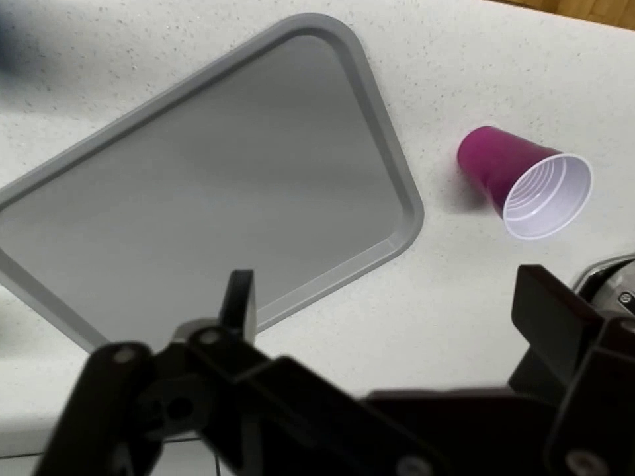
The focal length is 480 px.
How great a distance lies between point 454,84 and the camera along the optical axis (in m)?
0.50

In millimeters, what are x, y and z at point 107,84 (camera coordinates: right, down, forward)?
(-182, -133, 408)

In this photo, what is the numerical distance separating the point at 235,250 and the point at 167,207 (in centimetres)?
9.3

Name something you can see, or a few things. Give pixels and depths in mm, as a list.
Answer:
- magenta cup [501,165]: 472 mm

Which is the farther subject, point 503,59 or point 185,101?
point 503,59

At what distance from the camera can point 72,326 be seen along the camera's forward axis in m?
0.52

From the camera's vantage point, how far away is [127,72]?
0.41 metres

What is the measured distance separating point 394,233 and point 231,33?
29.5cm

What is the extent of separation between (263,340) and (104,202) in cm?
27.6

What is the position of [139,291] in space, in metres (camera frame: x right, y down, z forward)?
(-0.198, 0.060, 0.530)

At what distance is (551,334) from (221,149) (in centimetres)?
38.0

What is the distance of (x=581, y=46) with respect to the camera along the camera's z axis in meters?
0.52

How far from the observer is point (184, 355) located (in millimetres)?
111

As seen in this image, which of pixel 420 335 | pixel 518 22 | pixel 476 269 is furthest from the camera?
pixel 420 335

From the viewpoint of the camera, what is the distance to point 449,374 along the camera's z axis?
78.5cm

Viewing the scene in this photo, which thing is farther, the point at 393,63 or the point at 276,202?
the point at 276,202

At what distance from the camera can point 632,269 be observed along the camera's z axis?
71.0cm

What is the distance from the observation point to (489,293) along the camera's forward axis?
2.295ft
